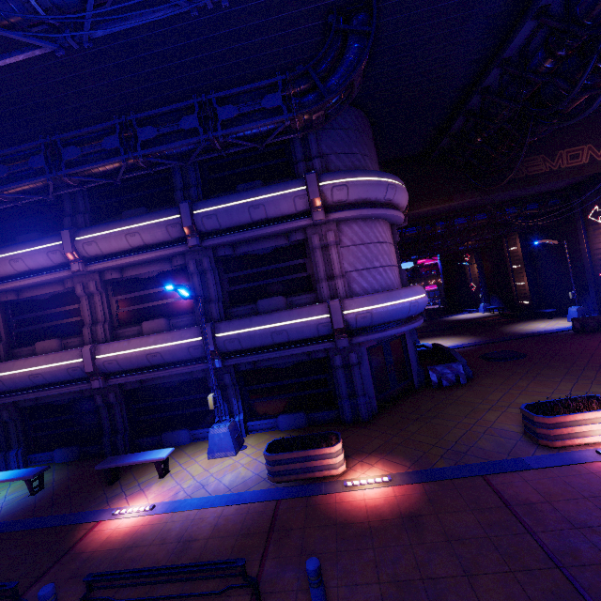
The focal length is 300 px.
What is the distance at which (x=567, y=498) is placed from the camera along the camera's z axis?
604 centimetres

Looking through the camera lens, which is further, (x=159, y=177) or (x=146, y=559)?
(x=159, y=177)

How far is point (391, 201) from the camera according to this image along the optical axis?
12148 millimetres

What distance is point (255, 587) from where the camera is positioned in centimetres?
438

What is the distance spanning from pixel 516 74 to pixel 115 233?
16.3 metres

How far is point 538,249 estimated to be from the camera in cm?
2573

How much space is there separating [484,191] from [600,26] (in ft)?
29.6

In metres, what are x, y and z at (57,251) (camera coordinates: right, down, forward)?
(-9.57, -1.94, 11.85)

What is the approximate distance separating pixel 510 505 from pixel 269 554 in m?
4.96

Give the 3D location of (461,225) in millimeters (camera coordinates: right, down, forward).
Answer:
(12050, -5586, 22484)

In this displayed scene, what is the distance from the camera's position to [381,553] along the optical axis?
556 cm

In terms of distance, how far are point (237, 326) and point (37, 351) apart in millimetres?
9267

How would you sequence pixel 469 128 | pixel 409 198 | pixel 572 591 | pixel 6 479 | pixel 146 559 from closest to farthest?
pixel 572 591
pixel 146 559
pixel 6 479
pixel 469 128
pixel 409 198

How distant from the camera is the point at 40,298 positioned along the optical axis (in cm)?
1323

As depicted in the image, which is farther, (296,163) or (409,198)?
(409,198)

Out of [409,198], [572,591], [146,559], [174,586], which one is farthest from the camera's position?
[409,198]

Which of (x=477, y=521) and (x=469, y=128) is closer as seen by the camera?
(x=477, y=521)

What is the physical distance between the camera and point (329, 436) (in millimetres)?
8742

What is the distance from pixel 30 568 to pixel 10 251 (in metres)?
11.1

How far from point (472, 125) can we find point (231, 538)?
2010 centimetres

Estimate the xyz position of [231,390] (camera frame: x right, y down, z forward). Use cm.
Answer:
(-276, 359, 1203)

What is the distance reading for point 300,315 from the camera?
35.8 feet

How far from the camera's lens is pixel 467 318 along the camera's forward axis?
32156 mm
